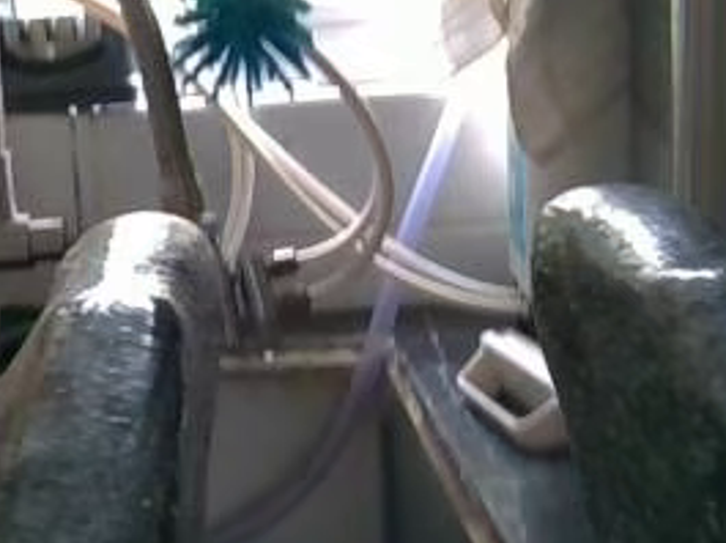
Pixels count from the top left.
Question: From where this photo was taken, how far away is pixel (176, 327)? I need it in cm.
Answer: 7.6

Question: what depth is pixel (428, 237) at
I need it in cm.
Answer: 61.3

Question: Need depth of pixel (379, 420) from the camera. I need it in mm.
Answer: 572

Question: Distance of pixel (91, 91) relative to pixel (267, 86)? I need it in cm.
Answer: 20.6

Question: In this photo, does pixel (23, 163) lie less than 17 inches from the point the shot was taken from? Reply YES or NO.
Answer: NO

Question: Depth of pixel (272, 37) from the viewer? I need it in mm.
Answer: 435

